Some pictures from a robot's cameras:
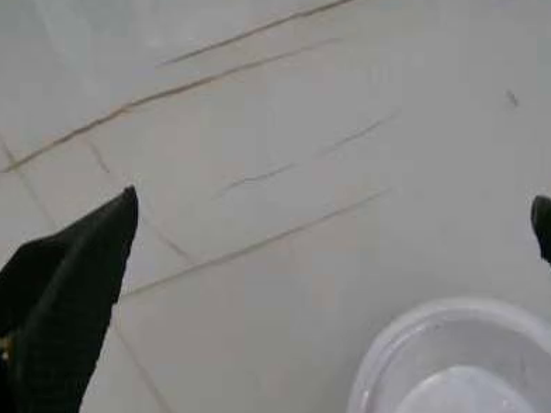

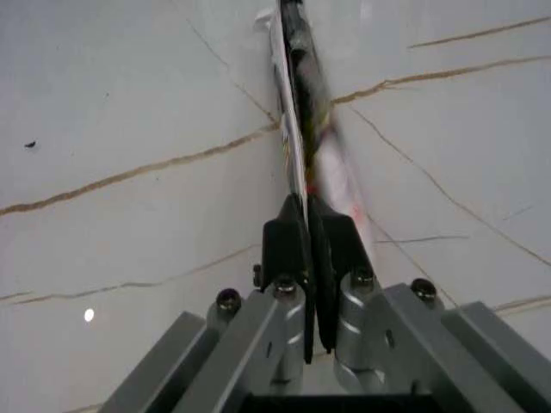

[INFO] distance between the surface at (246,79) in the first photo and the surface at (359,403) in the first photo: 8 inches.
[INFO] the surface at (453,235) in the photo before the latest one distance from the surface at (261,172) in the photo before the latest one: 4 inches.
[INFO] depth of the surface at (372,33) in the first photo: 13 inches.
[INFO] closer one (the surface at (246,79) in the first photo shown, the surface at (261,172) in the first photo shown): The surface at (261,172) in the first photo shown.
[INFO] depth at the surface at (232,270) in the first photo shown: 10 inches.
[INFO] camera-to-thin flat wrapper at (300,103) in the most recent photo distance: 6 inches.
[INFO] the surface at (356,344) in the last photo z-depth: 4 inches.
